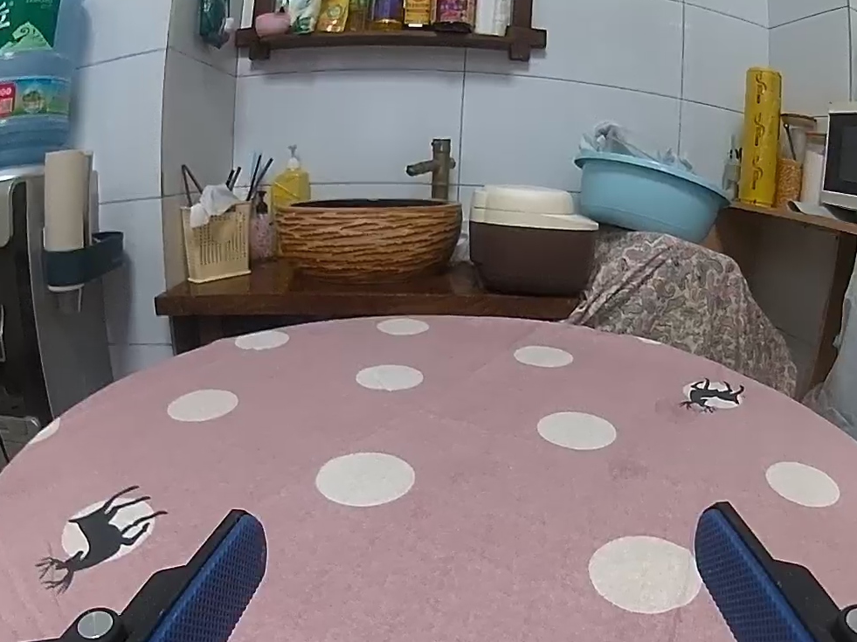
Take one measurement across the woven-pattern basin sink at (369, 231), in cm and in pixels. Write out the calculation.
True size ≈ 14.6 cm
Opposite edges: (369, 199), (369, 280)
Size in pixels = 280 - 199 = 81 px
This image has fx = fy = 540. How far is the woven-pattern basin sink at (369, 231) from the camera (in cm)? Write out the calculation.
Distance from the camera = focal length * true size / size in pixels = 540 * 14.6 / 81 = 97.3 cm
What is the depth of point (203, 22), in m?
0.843
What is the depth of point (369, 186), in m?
1.277
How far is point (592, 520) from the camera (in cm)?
33.5
